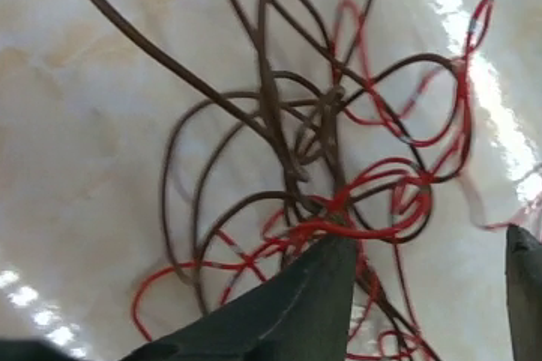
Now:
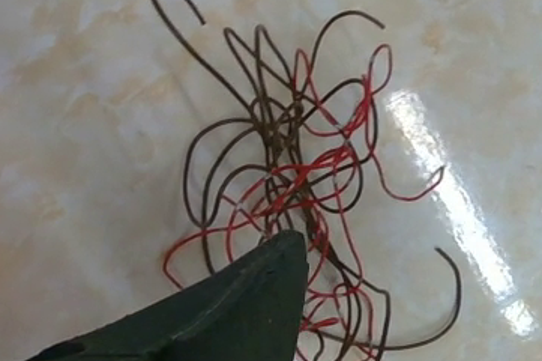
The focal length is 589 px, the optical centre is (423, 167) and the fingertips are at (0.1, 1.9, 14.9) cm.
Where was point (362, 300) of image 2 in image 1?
[417, 356]
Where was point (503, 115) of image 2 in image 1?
out of view
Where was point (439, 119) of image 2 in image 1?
out of view
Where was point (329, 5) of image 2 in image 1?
out of view
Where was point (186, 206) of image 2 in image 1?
[166, 222]
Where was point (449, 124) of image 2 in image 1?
out of view
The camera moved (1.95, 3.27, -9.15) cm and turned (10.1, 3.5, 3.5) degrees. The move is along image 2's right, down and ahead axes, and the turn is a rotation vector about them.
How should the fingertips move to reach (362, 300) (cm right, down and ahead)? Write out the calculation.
Match in image 1: (417, 356)
Lens distortion: small
With the camera's turn undone = (417, 356) rotated by (-10.1, -3.5, -3.5) degrees = (395, 480)
Parallax in y = 480 - 300 = 180 px
Pixels from centre = 480 - 167 = 313 px
Depth = (focal length * move down - pixels from centre * move ahead) / parallax = (589 * 3.27 - 313 * (-9.15)) / 180 = (1926.03 - (-2863.95)) / 180 = 4789.98 / 180 = 26.6 cm
Right of the camera = (x - centre x) * depth / focal length = (362 - 423) * 26.6 / 589 = -2.8 cm
Down from the camera = (y - centre y) * depth / focal length = (300 - 167) * 26.6 / 589 = 6.0 cm
Offset = (right, down, depth) - fingertips = (-2.8, 6.0, 26.6) - (0.1, 1.9, 14.9) = (-2.9, 4.1, 11.7) cm
Would closing now pinch that exact spot? no
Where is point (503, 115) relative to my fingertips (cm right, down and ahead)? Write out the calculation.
Match in image 1: out of view, so can't triangulate
Estimated depth ≈ 30.3 cm
Right of the camera = (x - centre x) * depth / focal length = (503 - 423) * 30.3 / 589 = 4.1 cm
Down from the camera = (y - centre y) * depth / focal length = (115 - 167) * 30.3 / 589 = -2.7 cm
Offset = (right, down, depth) - fingertips = (4.1, -2.7, 30.3) - (0.1, 1.9, 14.9) = (4.0, -4.6, 15.4) cm
Would closing now pinch that exact spot? no
